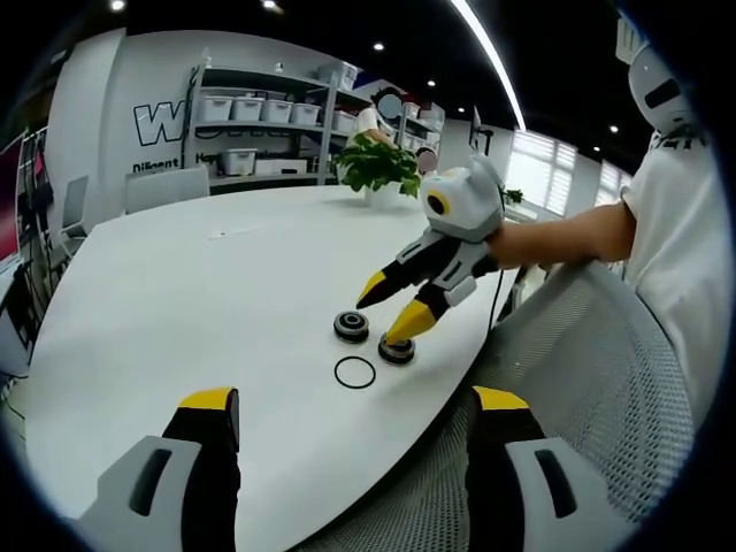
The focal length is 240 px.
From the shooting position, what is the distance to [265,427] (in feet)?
0.563

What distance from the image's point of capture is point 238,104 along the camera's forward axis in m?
1.506

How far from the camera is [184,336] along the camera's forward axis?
0.778 ft

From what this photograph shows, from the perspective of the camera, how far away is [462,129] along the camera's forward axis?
15.250 ft

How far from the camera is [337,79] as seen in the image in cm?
206.0

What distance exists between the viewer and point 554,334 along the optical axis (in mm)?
205

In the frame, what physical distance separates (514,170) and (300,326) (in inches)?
240.55

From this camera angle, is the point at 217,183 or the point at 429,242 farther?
the point at 217,183

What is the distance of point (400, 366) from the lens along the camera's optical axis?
0.264 m

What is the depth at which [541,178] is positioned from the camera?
13.444 feet

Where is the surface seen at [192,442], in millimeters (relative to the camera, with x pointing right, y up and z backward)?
(-60, -57, -56)

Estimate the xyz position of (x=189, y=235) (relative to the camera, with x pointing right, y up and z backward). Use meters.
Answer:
(-0.453, 0.120, -0.511)

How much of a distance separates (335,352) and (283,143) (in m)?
3.065

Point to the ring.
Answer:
(354, 370)

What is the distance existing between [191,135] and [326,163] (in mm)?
1558

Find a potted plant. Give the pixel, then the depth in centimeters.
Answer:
[374, 167], 86.4 centimeters

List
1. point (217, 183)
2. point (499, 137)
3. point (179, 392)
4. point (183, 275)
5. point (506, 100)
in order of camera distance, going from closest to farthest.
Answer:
point (179, 392), point (183, 275), point (217, 183), point (506, 100), point (499, 137)

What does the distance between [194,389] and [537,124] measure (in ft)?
21.514

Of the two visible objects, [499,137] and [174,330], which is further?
[499,137]
